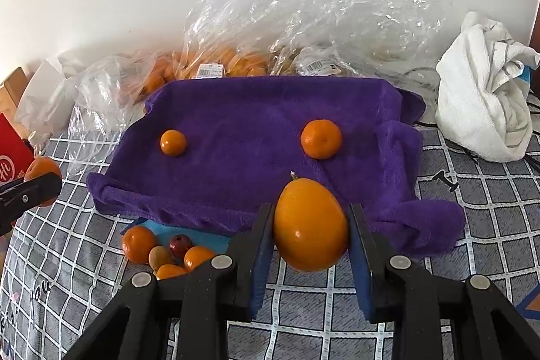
Going from the bottom of the image toward the top, which do you get to later: the smooth egg-shaped orange fruit located at (311, 231) or the small oval orange citrus fruit located at (321, 136)?
Answer: the small oval orange citrus fruit
With pixel columns counted from the left edge, is the centre column minus the white cloth located at (483, 113)'s column positive or negative?
Answer: negative
